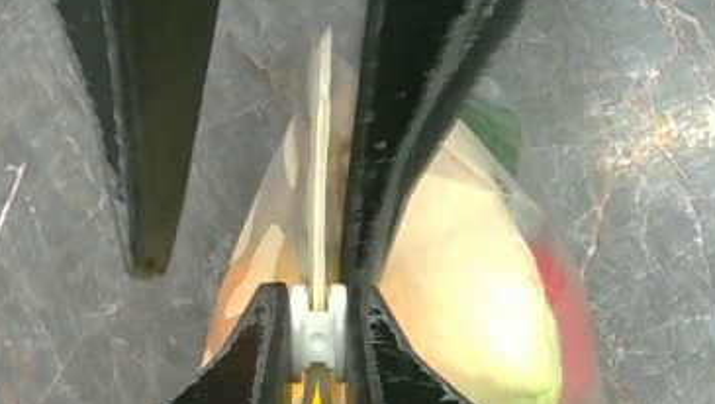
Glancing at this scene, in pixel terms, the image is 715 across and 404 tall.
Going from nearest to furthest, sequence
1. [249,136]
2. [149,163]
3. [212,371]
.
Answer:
[212,371], [149,163], [249,136]

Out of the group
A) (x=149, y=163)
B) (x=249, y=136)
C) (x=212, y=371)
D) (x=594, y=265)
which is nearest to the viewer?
(x=212, y=371)

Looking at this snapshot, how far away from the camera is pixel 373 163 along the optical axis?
0.138m

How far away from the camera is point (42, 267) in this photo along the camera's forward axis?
46.2 cm

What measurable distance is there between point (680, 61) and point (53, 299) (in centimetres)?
34.0

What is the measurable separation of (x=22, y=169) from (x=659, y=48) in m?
0.341

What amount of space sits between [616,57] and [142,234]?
288 millimetres

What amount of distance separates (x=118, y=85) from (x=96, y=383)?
0.337m

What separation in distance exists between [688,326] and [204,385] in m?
0.317

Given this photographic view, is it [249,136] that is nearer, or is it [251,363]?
[251,363]

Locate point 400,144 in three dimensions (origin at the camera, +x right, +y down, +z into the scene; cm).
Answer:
(0.7, -0.9, 13.7)

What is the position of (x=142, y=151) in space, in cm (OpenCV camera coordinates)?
(-3.9, -0.9, 15.2)

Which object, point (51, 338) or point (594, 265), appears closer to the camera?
point (594, 265)

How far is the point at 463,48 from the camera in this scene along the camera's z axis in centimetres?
12.9

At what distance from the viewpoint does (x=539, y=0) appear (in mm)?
404

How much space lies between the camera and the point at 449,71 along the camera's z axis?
0.131 m

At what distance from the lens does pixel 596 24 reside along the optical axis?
1.297 ft

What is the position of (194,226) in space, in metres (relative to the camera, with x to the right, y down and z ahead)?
(-0.085, 0.013, 0.439)

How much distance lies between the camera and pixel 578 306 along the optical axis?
382 mm

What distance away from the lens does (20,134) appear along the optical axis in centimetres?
47.6

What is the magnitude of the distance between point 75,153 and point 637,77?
0.295 m

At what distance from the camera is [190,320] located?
433 millimetres
